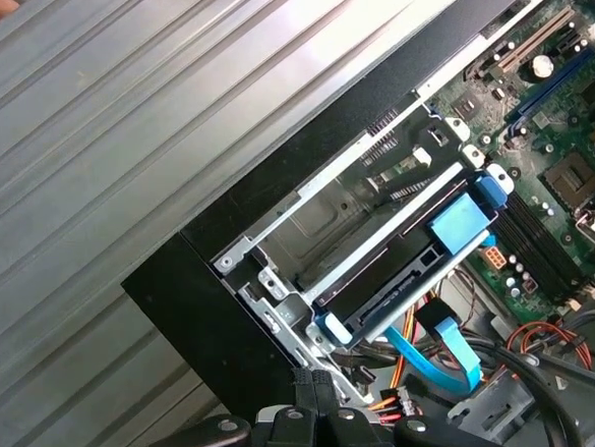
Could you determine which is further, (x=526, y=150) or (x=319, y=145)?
(x=526, y=150)

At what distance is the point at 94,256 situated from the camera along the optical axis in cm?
34.4

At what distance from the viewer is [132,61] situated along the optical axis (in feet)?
1.160

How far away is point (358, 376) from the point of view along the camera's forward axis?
28.0cm

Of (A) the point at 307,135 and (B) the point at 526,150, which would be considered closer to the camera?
(A) the point at 307,135

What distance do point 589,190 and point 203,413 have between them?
0.393 metres

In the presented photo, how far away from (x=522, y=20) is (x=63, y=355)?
0.497 metres

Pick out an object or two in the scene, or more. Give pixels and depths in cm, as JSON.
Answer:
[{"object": "disk", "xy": [409, 260], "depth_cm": 20.7}]

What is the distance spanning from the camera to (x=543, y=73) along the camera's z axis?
0.360 meters

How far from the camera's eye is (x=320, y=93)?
367 mm

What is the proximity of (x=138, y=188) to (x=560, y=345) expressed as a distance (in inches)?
14.97

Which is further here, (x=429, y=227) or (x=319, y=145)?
(x=429, y=227)

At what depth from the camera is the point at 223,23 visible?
0.362 m

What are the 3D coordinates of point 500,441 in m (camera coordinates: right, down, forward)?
(0.177, 0.190, 0.349)

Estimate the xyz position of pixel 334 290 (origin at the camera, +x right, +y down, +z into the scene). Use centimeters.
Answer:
(1.8, 3.4, 20.3)

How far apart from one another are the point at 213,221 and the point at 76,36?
284mm

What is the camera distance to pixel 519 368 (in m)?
0.295

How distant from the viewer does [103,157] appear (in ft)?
1.142
